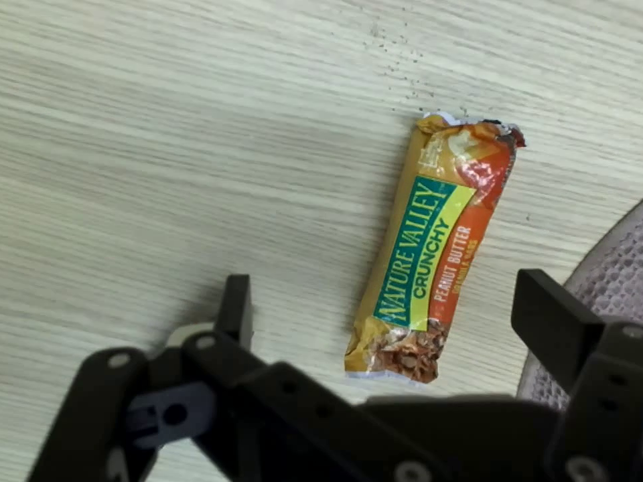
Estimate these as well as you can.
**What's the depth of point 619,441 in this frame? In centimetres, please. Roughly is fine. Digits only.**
8

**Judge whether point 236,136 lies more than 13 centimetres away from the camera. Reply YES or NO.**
YES

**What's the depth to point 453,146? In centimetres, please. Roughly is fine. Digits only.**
20

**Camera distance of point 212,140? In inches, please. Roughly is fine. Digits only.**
9

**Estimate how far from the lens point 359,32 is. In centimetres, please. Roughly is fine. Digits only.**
21

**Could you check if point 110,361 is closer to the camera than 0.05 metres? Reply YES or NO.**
NO

